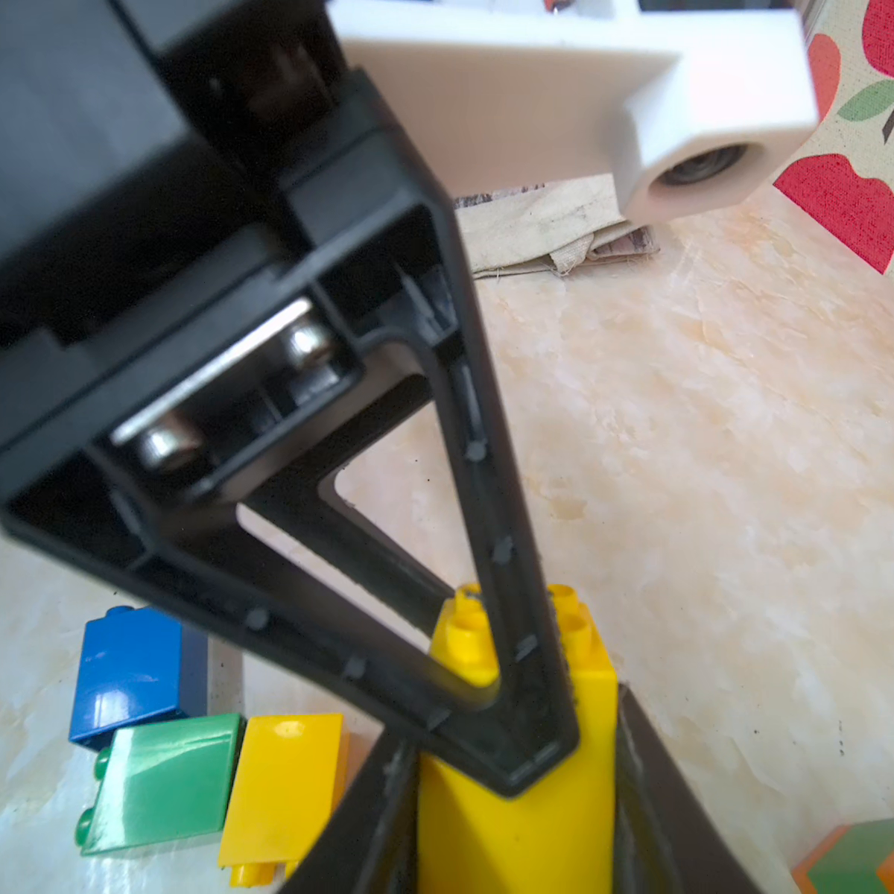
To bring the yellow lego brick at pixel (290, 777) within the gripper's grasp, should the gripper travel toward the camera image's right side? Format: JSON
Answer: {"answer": "no"}
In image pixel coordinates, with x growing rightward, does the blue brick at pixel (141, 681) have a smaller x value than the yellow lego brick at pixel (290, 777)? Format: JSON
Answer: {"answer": "yes"}
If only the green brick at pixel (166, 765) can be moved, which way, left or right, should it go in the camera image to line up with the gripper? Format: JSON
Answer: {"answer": "right"}
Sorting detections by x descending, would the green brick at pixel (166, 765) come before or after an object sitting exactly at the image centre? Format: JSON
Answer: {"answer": "after"}
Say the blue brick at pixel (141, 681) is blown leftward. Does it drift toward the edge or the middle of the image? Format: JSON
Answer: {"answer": "the edge"}
